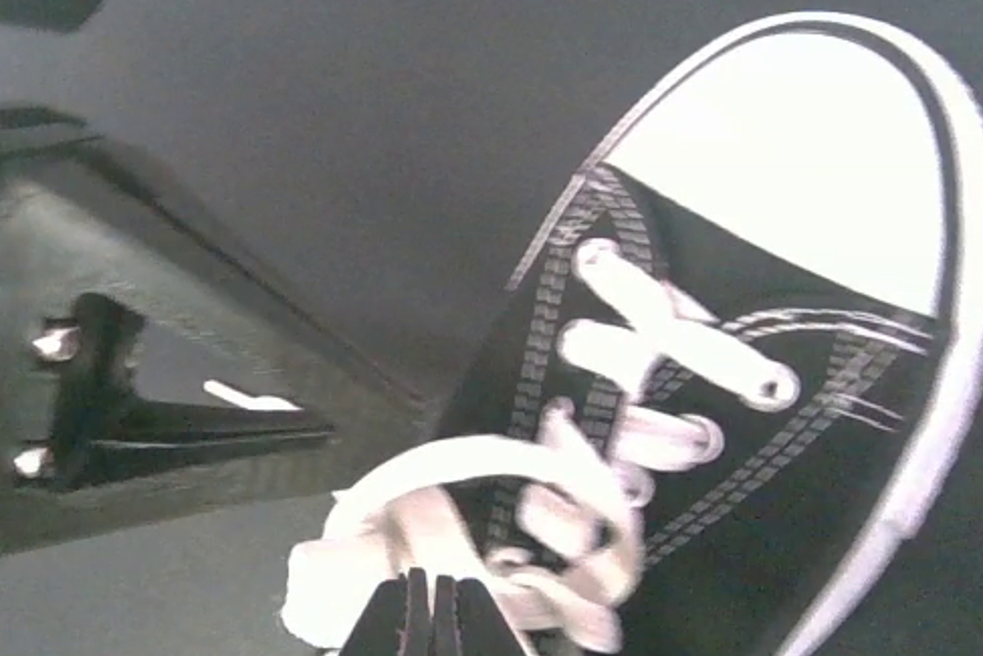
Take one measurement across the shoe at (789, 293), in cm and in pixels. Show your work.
Actual size ≈ 13.0 cm
Edges: (532, 639), (954, 72)
Apparent size = √((954 − 532)² + (639 − 72)²) = 707 px
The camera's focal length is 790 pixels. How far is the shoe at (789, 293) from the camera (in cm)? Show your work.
Distance from the camera = focal length × actual size ÷ apparent size = 790 × 13.0 ÷ 707 = 14.5 cm
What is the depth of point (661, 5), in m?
0.213
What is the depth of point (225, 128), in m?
0.269
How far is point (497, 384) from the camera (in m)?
0.169
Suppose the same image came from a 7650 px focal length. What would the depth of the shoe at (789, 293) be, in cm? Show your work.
Distance from the camera = focal length × actual size ÷ apparent size = 7650 × 13.0 ÷ 707 = 140.7 cm
